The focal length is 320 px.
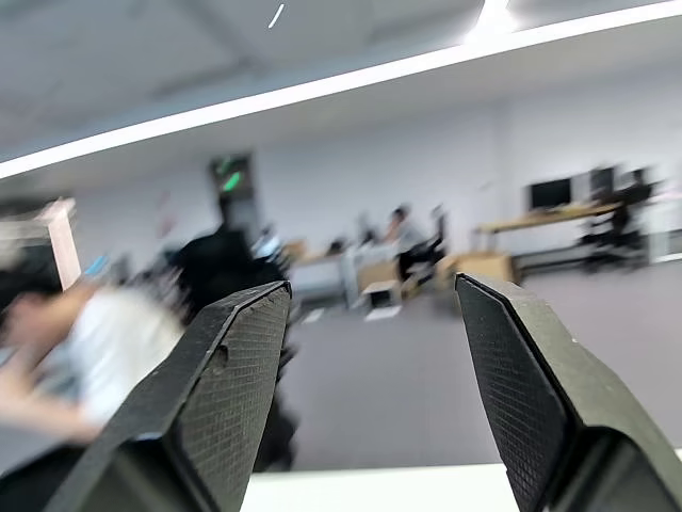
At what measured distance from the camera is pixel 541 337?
0.203 feet

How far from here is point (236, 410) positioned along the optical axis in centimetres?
6.7

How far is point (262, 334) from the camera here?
8.2 centimetres

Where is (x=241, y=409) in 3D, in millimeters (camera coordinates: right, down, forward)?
(-24, 29, 70)

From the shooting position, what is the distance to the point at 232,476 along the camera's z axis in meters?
0.07

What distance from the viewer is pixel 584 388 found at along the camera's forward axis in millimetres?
53

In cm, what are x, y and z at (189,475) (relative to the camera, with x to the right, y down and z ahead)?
(-2.7, 3.3, 5.4)

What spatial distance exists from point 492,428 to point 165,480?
7.0 centimetres

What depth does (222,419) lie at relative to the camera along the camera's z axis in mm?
62

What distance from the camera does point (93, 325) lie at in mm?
839

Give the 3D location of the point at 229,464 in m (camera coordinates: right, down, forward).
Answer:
(-0.024, 0.038, 0.064)

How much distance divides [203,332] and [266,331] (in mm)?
20

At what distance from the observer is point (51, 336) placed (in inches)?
32.83

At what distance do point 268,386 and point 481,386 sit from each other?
0.189 feet

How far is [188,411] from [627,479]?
6.6 cm

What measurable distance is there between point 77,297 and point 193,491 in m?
1.10

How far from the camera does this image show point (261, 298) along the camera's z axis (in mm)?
82
